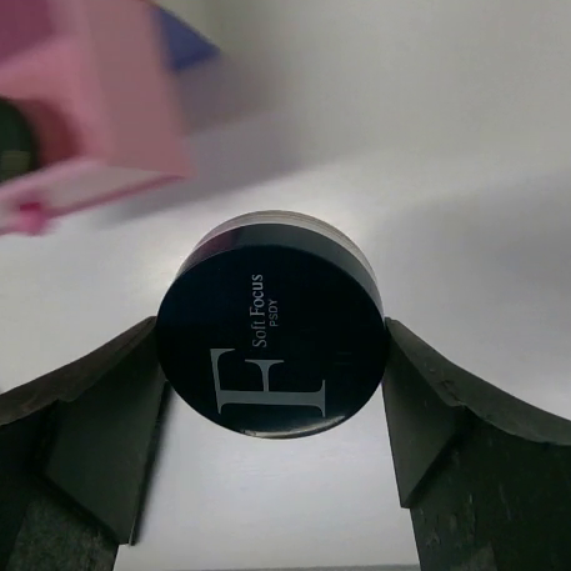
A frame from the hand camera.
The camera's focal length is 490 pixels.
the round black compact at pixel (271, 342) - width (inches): 2.4
